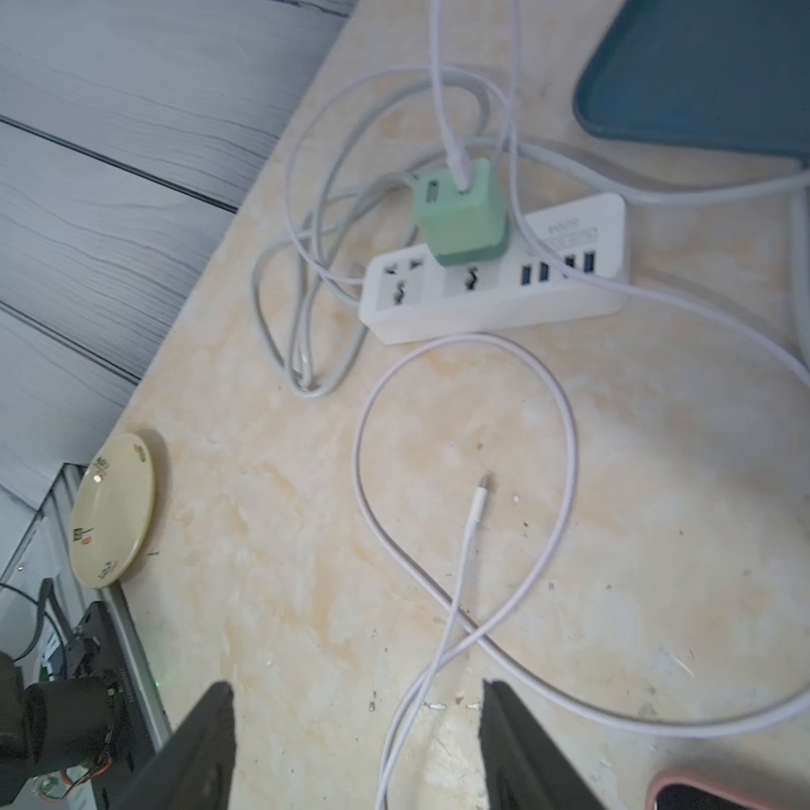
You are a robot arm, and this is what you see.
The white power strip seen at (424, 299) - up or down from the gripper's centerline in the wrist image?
up

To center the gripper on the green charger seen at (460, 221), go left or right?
right

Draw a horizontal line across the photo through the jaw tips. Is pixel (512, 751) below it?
yes

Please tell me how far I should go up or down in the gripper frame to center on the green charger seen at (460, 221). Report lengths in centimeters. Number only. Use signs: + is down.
-7.3

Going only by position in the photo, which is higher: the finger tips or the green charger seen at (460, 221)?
the green charger seen at (460, 221)

